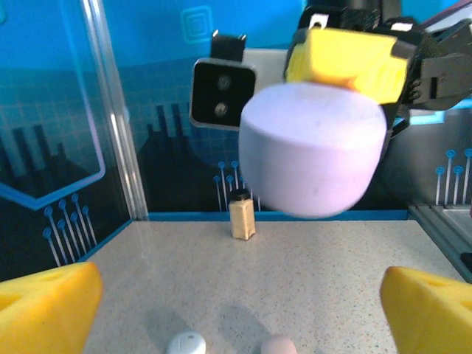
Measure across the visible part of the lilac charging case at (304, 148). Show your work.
True size: about 3.6 cm
Opposite edges: (239, 137), (377, 162)
Size in the image = sqrt((377 - 239)^2 + (162 - 137)^2) = 140 px
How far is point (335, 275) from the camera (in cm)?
48.0
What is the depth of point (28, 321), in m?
0.06
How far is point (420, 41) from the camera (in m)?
0.14
